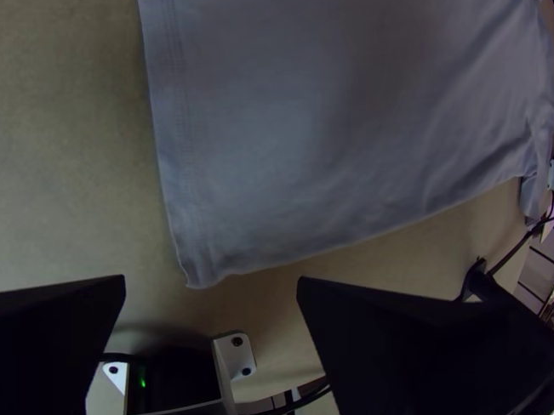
From where the picture was taken, the spot at pixel (212, 67) is about 14 cm away.
In the real scene, the spot at pixel (60, 94) and the spot at pixel (212, 67) are separated by 8 cm, point to point.
The distance from the camera to the spot at pixel (416, 142) is 20 cm.
The range from the camera to the spot at pixel (254, 292) is 19 cm.
The camera is separated from the spot at pixel (60, 94) by 11 cm.
